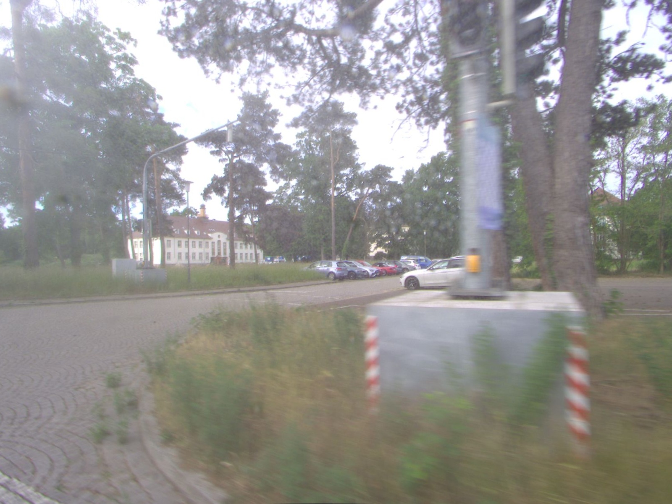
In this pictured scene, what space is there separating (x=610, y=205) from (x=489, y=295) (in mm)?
25038

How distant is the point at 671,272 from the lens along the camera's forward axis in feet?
76.9

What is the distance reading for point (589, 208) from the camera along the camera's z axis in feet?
21.8

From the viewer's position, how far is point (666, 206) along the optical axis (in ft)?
69.9

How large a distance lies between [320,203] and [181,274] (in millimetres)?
57550

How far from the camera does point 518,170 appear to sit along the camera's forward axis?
6001mm

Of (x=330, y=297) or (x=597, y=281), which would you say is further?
(x=330, y=297)

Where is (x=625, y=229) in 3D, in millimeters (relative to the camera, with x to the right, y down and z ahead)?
(16595, -1248, 24477)

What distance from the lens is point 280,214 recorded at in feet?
105

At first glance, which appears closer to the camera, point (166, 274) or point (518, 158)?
point (518, 158)

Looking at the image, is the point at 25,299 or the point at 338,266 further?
the point at 338,266

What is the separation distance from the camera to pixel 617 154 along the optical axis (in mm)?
24185

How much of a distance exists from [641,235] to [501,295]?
2963 centimetres

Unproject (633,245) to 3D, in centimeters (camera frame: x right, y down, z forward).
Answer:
(1793, -35, 2574)

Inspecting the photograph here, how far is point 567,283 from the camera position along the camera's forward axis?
646 cm

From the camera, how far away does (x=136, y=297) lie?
17699 mm

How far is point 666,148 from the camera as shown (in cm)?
2185

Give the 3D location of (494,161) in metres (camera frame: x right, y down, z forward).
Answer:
(1.26, -0.70, 3.38)

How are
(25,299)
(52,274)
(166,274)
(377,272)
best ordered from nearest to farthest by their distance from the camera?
1. (25,299)
2. (52,274)
3. (166,274)
4. (377,272)

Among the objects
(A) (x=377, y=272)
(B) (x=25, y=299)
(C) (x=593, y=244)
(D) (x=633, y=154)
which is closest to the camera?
(C) (x=593, y=244)

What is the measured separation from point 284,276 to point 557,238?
69.6 ft

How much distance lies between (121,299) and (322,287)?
10.00 metres

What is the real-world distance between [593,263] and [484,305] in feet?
14.7
